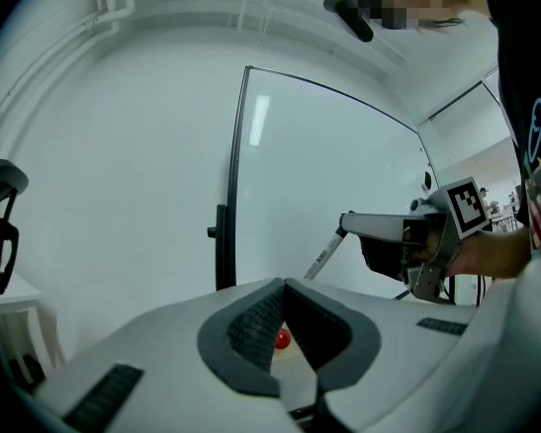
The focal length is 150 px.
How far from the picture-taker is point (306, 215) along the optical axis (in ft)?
1.134

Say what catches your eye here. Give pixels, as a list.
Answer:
- marker (323, 257)

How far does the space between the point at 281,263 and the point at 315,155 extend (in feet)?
0.985

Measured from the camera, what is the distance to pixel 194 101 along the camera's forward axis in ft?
1.139

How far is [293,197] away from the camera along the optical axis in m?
0.348

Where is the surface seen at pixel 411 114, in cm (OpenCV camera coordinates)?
(150.1, -109.6, 96.4)

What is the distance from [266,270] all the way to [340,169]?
0.342m

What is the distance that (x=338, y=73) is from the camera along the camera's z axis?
1034 mm

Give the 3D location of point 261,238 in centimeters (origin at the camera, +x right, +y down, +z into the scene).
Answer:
(-1.9, 4.7, 31.7)

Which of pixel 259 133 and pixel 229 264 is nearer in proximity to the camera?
pixel 229 264

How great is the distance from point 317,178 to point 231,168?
219mm

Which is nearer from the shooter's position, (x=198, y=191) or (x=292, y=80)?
(x=198, y=191)

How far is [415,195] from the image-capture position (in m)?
0.474

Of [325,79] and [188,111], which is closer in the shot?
[188,111]

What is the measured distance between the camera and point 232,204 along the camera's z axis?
0.317 meters

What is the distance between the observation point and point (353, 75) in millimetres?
1121

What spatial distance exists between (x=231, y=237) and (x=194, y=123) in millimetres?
315

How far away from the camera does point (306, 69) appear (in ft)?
2.957
